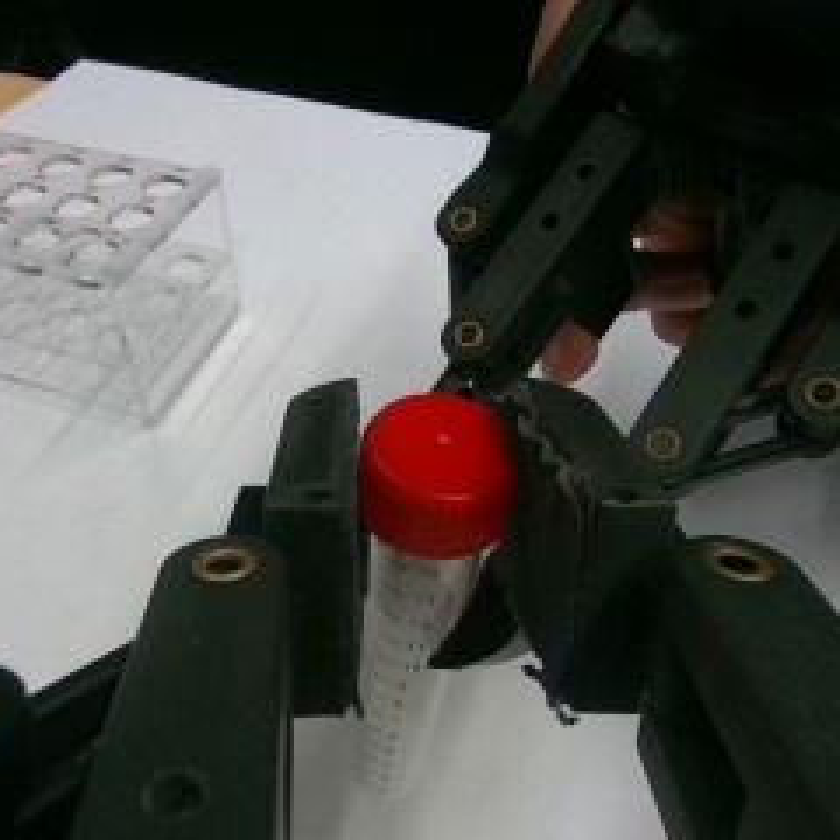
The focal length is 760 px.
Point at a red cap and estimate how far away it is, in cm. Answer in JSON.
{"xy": [432, 463], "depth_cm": 8.9}
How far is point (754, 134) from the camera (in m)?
0.119
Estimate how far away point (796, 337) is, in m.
0.118
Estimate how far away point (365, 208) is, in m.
0.411
